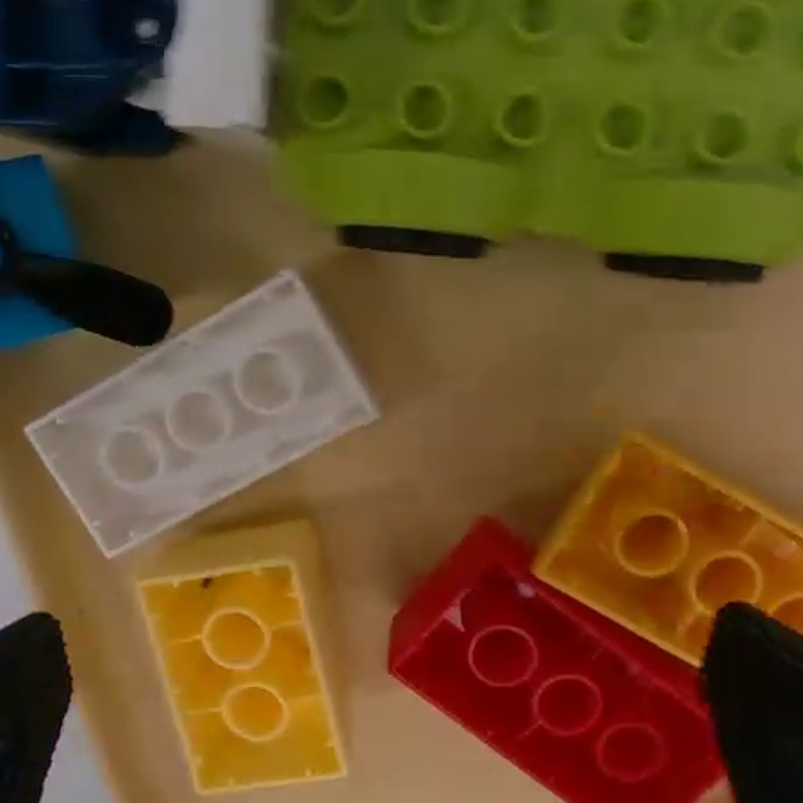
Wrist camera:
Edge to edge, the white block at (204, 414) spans 3 cm.
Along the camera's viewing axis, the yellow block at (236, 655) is 14 cm out.
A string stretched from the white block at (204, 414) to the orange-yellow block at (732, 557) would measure 11 cm.
